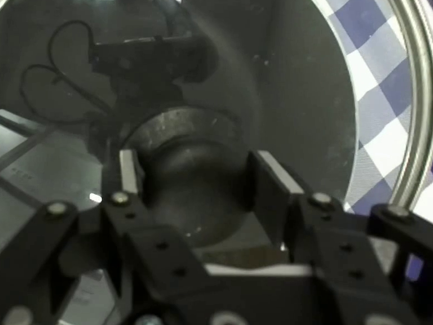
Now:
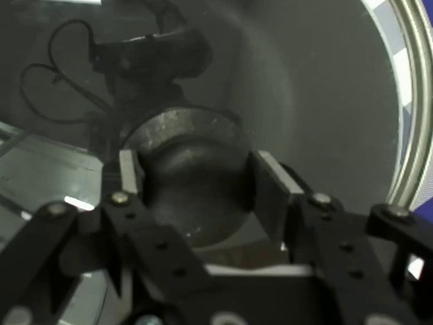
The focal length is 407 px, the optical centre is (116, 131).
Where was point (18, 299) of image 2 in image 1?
on the gripper
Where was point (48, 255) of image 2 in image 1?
on the gripper
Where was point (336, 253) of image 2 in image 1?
on the gripper
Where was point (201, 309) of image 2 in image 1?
on the gripper
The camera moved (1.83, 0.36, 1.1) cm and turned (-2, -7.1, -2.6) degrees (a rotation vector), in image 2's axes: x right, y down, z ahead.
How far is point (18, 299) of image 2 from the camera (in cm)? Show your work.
In image 1: it moves with the camera, so can't triangulate
Depth by eye ≈ 8.5 cm
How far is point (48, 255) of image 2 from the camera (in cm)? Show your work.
In image 1: it moves with the camera, so can't triangulate
Depth by eye ≈ 9.8 cm
